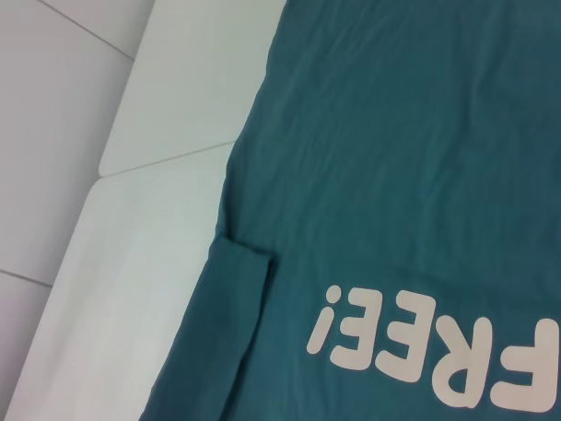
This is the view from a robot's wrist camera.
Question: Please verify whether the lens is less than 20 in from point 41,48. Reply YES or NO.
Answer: NO

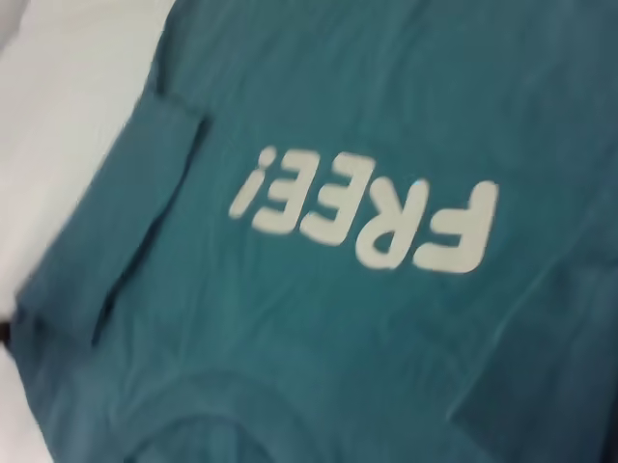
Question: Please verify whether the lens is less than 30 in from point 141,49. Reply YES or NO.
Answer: YES

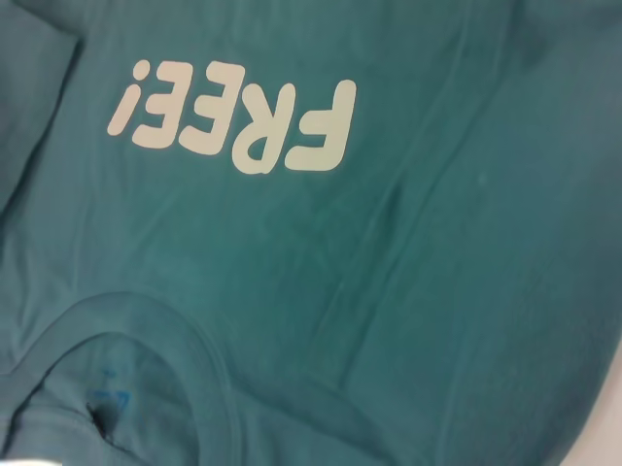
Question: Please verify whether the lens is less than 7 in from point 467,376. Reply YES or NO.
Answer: NO

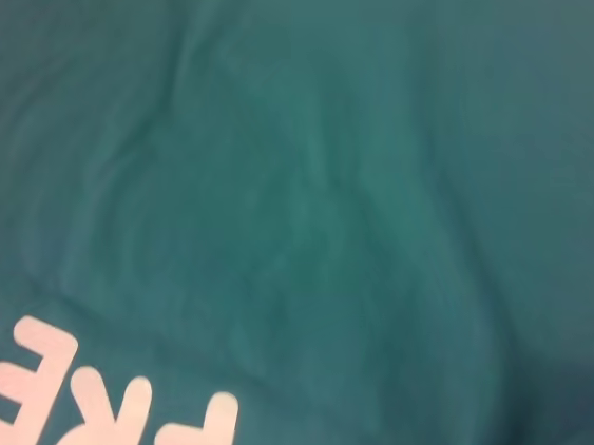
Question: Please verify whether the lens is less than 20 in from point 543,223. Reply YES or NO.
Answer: YES

